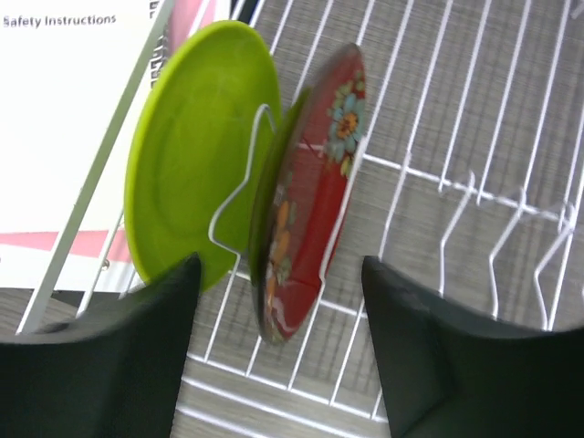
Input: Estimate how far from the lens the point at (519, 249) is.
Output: Approximately 27.5 centimetres.
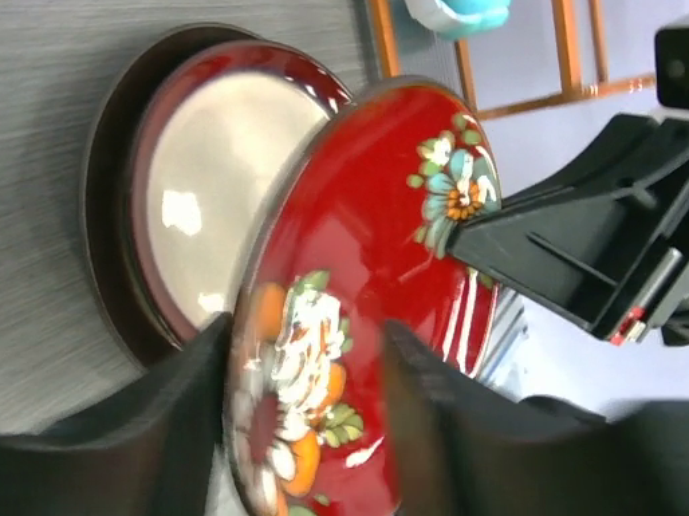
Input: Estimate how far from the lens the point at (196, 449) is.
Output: Approximately 9.3 centimetres.
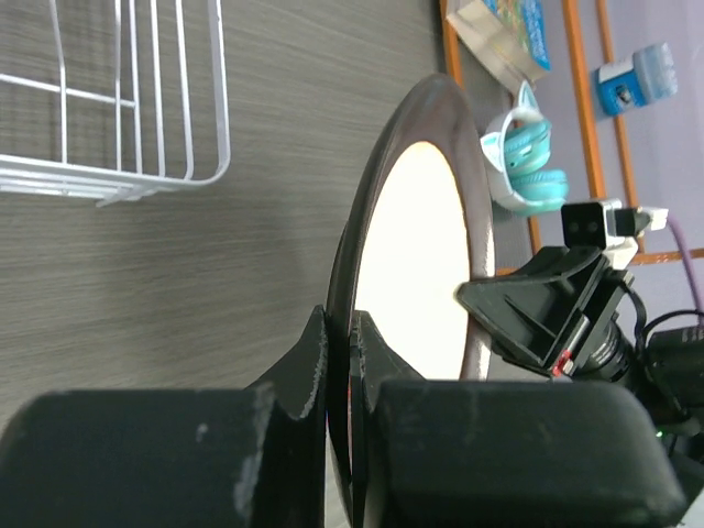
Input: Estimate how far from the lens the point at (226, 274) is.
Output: Approximately 33.0 centimetres.
